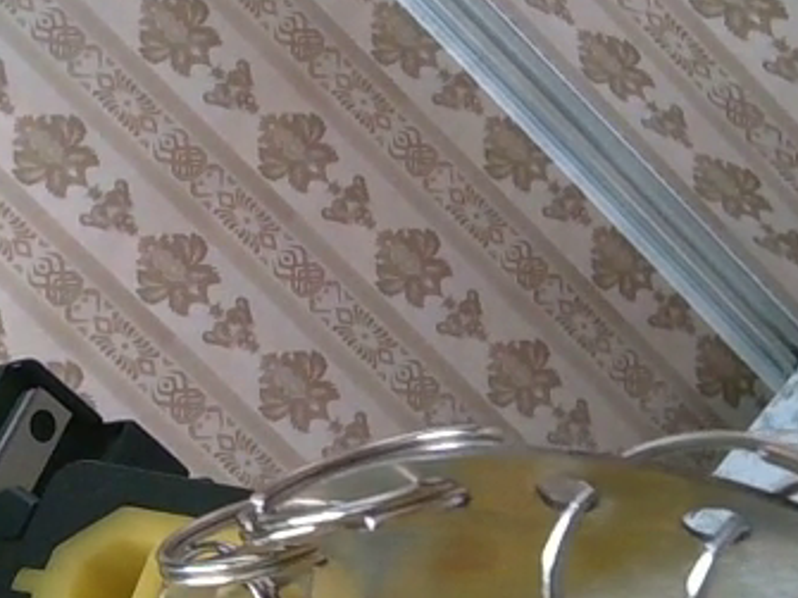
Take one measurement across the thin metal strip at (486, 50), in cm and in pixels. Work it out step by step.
Physical size: about 5.1 cm
Opposite edges: (468, 69), (514, 24)
Apparent size = sqrt((514 - 468)^2 + (69 - 24)^2) = 64 px
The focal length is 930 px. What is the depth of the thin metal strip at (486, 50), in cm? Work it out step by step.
Depth = focal length * physical size / apparent size = 930 * 5.1 / 64 = 74.1 cm
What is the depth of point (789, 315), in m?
0.799
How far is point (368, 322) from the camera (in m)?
0.774
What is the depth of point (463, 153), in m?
0.794
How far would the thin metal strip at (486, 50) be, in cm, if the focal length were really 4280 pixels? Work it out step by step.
Depth = focal length * physical size / apparent size = 4280 * 5.1 / 64 = 341.1 cm
